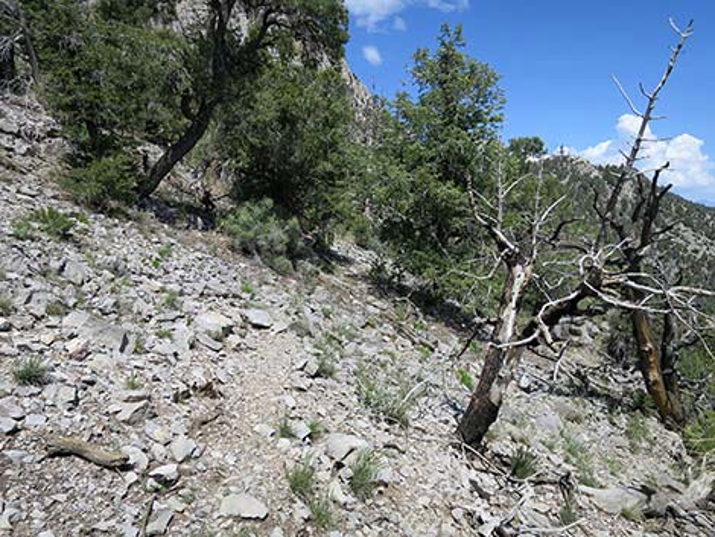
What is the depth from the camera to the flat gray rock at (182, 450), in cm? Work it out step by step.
Edge pixels: (191, 439), (172, 458)
Physical size across the view ~ 25.6 cm
Size in the image = sqrt((191 - 172)**2 + (458 - 439)**2) = 27 px
Focal length ~ 440 px
Distance from the camera = focal length * physical size / size in the image = 440 * 25.6 / 27 = 417.2 cm
